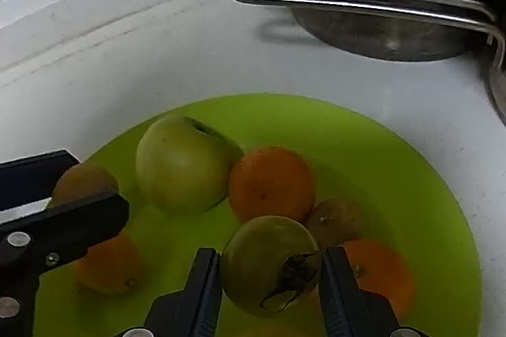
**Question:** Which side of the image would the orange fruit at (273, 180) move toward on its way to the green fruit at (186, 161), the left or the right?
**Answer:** left

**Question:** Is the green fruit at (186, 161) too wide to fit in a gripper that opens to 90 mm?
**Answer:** no

